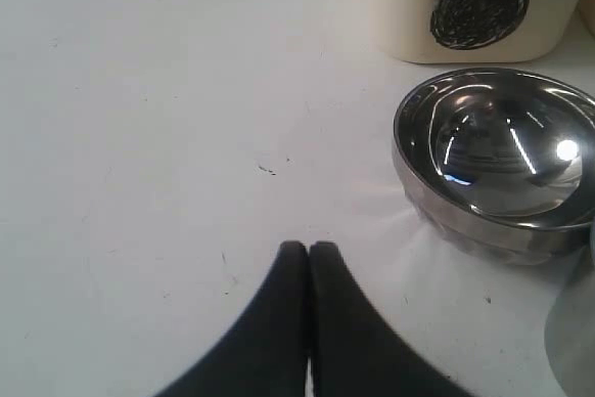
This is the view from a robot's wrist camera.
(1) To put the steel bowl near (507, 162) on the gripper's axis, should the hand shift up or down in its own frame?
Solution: Move the gripper down.
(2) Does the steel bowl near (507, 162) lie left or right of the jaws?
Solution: The steel bowl near (507, 162)? right.
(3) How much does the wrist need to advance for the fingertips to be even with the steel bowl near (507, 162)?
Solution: 5.6 in in the pointing direction.
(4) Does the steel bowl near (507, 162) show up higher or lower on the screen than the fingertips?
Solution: The steel bowl near (507, 162) is higher in the picture.
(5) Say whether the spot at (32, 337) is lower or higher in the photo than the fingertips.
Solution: In the photo, the spot at (32, 337) appears lower than the fingertips.
